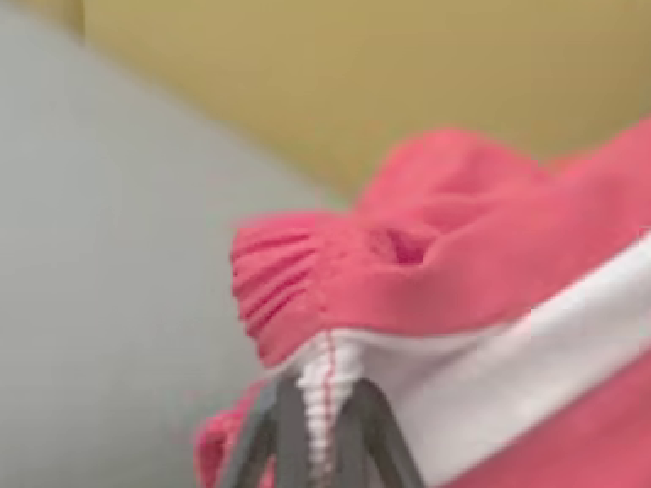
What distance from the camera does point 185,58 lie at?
1043 mm

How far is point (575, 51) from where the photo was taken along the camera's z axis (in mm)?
562

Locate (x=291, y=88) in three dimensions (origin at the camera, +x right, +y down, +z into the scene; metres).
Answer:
(-0.036, -0.158, 0.846)

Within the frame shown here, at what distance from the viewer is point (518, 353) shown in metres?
0.120

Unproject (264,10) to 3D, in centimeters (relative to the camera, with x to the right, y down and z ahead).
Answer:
(-6.5, -24.3, 87.1)

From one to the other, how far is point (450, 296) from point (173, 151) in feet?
2.023

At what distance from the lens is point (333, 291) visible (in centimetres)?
10.5

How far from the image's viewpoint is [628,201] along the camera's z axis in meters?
0.130

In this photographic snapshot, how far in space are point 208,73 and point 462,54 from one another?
16.84 inches

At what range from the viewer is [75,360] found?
0.447 meters

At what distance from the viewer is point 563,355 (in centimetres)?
12.4

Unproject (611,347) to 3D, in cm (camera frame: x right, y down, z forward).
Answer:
(4.4, 1.6, 12.8)

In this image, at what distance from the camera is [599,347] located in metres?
0.127

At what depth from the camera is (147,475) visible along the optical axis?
0.418 m
